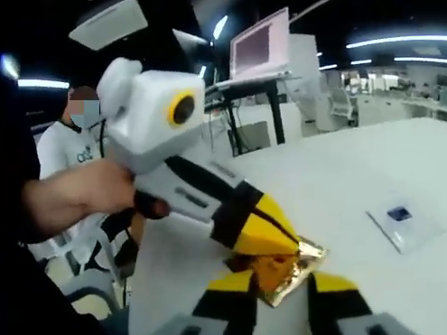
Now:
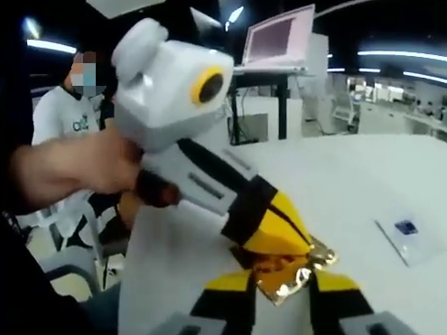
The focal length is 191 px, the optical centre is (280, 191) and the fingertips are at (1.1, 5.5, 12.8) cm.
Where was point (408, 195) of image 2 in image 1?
[402, 181]
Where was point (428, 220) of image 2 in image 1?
[424, 204]
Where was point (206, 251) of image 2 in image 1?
[205, 256]
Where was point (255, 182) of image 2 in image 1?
[242, 189]
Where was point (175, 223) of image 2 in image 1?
[177, 234]
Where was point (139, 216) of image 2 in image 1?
[145, 230]
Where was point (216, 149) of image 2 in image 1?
[202, 162]
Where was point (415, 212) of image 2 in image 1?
[410, 197]
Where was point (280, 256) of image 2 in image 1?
[270, 256]
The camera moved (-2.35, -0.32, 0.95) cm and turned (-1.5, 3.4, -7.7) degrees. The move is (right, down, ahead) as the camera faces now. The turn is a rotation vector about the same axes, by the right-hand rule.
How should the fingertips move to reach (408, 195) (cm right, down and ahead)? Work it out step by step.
In image 1: (402, 181)
Lens distortion: too large to triangulate
Depth by eye ~ 22.4 cm
Right of the camera ~ 18.1 cm
Down from the camera ~ 0.6 cm
From the fingertips = (right, down, depth) - fingertips = (18.1, 0.6, 22.4) - (1.1, 5.5, 12.8) = (17.0, -4.9, 9.6) cm
Between the fingers? no
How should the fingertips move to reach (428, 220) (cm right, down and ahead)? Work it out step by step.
In image 1: (424, 204)
Lens distortion: too large to triangulate
Depth by eye ~ 17.4 cm
Right of the camera ~ 17.7 cm
Down from the camera ~ 3.5 cm
From the fingertips = (right, down, depth) - fingertips = (17.7, 3.5, 17.4) - (1.1, 5.5, 12.8) = (16.6, -2.0, 4.6) cm
Between the fingers? no
